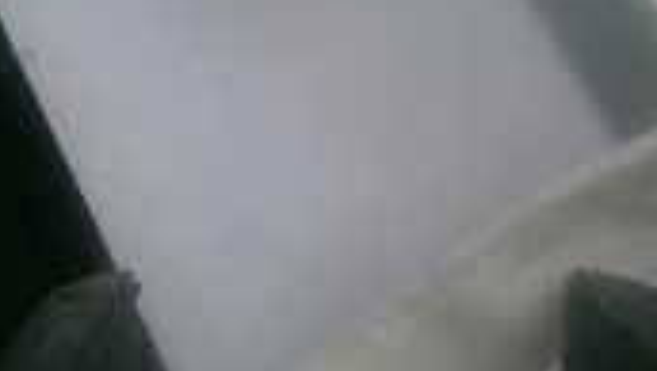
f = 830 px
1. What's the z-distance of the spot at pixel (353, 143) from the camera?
roughly 14.7 cm
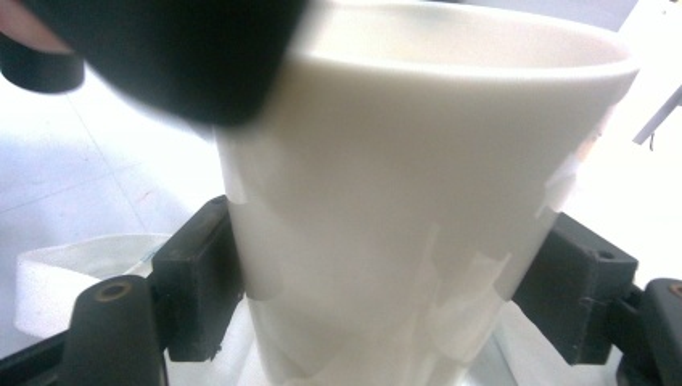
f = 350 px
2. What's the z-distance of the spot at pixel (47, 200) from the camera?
roughly 25.1 cm
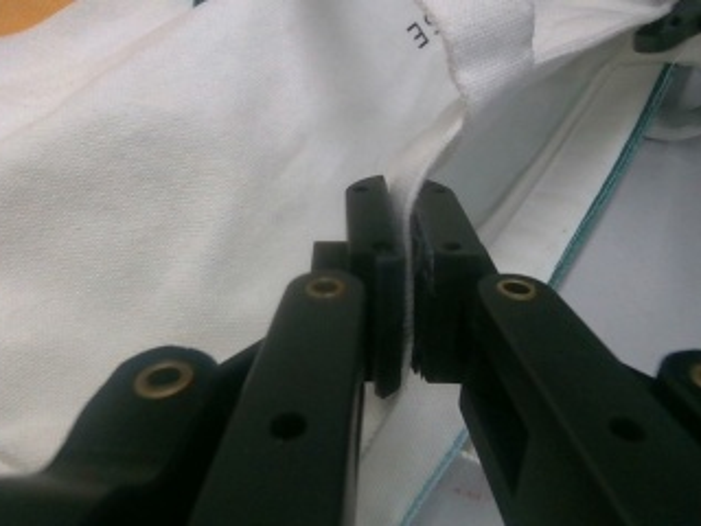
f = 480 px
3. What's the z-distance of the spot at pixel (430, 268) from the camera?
roughly 8.1 cm
